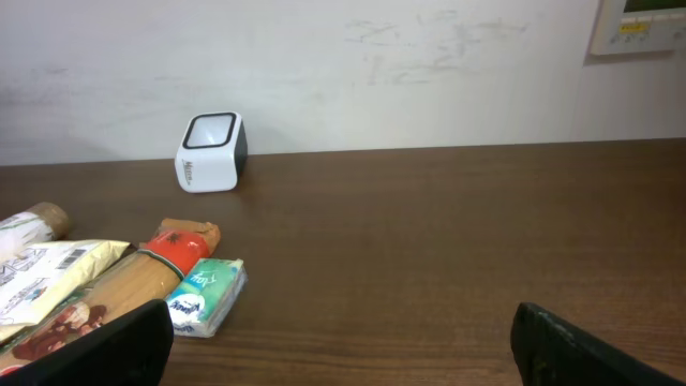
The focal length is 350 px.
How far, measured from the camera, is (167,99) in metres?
0.614

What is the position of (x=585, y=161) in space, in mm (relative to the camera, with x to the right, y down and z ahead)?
(381, -47, 534)

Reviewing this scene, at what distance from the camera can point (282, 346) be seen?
0.287 metres

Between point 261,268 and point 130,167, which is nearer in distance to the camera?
point 261,268

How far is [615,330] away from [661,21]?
48.5cm

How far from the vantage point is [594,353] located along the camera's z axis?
6.6cm

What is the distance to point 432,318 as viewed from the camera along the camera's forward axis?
301 mm

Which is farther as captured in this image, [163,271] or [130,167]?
[130,167]

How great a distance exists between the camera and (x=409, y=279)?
34.4 cm

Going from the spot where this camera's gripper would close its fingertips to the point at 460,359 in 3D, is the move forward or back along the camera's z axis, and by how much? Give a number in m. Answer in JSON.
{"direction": "forward", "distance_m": 0.171}

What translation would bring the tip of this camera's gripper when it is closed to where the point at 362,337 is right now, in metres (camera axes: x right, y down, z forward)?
(0.019, 0.087, 0.195)

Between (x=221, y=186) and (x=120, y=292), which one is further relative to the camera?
(x=221, y=186)

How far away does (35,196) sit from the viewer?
570mm

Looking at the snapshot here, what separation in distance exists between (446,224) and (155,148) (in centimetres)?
55.6

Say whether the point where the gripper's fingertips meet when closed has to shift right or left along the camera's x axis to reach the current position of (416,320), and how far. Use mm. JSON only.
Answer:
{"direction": "right", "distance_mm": 67}

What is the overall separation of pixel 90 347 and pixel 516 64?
0.622 metres

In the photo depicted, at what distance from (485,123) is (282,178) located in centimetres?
35.6

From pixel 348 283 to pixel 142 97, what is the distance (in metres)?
0.521

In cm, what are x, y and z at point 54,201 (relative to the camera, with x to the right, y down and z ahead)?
(-45.9, 1.5, 55.3)

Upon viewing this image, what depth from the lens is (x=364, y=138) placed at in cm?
62.4

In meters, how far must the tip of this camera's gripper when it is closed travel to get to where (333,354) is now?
0.206

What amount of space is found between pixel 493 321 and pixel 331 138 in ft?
1.375

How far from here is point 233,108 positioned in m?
0.614

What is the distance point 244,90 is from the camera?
1.955 feet

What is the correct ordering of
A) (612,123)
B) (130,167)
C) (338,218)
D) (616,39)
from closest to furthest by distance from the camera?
(338,218), (616,39), (612,123), (130,167)

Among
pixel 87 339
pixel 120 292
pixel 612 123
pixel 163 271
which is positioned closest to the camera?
pixel 87 339

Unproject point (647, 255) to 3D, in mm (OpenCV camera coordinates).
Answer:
(311, 65, 347)
